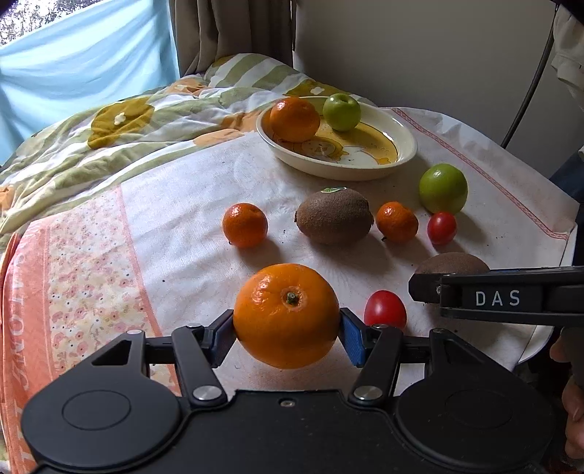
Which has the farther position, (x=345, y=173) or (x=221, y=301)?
(x=345, y=173)

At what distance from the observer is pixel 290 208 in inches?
10.24

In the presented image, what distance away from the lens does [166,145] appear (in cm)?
66.5

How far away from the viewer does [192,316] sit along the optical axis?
0.190m

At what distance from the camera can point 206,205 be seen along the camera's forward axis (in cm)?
26.1

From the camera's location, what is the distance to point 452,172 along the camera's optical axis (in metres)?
0.233

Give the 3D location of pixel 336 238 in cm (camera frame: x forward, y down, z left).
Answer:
(21.5, -1.2, -3.9)

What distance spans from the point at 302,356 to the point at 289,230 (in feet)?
0.455

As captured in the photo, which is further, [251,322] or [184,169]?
[184,169]

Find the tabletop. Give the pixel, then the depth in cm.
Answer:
[190,233], 23.9 cm

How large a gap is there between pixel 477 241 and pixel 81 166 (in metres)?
0.893

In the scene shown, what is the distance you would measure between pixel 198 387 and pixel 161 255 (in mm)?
185

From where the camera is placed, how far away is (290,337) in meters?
0.120

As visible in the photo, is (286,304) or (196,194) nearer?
(286,304)

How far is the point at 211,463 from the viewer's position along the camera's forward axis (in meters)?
0.039

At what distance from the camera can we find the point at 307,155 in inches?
12.17

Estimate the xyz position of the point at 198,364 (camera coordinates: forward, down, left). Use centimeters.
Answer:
(7.6, 3.4, 2.7)

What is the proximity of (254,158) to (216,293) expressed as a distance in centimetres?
18.3
